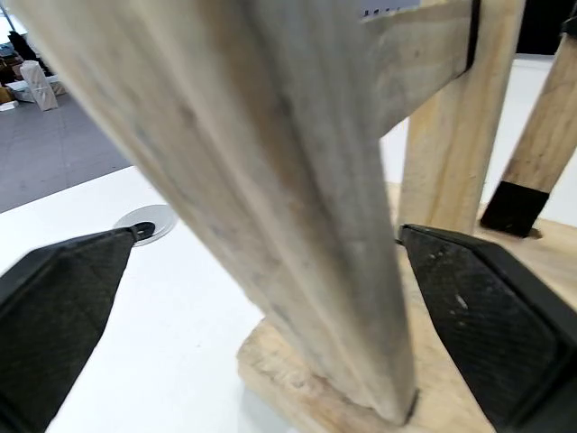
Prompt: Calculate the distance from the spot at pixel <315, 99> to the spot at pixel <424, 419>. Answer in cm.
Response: Somewhere around 12.5 centimeters.

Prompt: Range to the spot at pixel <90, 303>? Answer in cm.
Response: That's 7.2 centimeters.

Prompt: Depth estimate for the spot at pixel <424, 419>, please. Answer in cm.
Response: The depth is 10.7 centimeters.

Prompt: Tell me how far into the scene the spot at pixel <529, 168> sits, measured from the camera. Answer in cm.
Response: The spot at pixel <529, 168> sits about 16.9 centimeters away.

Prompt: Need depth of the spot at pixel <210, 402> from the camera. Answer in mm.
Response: Its depth is about 135 millimeters.

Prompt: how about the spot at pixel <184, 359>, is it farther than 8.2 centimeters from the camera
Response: Yes.

